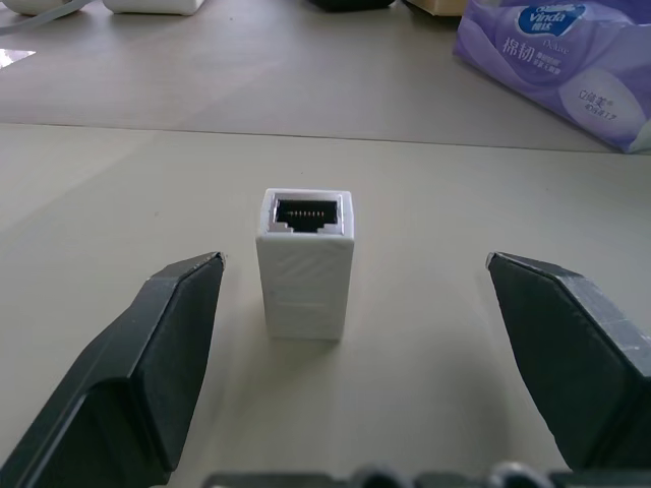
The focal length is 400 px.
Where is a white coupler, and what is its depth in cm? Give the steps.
Position in the image: (305, 259)
Endpoints: (258, 261), (351, 266)
Apparent size = sqrt((351 - 258)^2 + (266 - 261)^2) = 93 px
True size: about 2.1 cm
Distance from the camera = focal length * true size / apparent size = 400 * 2.1 / 93 = 9.0 cm
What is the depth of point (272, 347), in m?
0.105
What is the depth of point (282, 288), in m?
0.095
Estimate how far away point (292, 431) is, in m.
0.089
